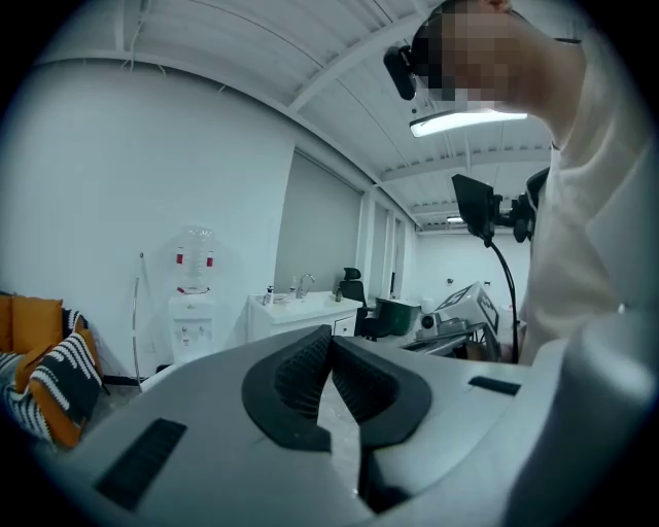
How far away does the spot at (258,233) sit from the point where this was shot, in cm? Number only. 134.4
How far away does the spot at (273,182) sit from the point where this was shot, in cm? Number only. 140.1
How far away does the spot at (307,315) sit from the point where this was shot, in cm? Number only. 113.9
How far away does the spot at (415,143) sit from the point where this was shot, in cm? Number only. 171.4
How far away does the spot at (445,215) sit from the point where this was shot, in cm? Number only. 376.3
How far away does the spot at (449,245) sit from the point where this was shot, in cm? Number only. 416.6
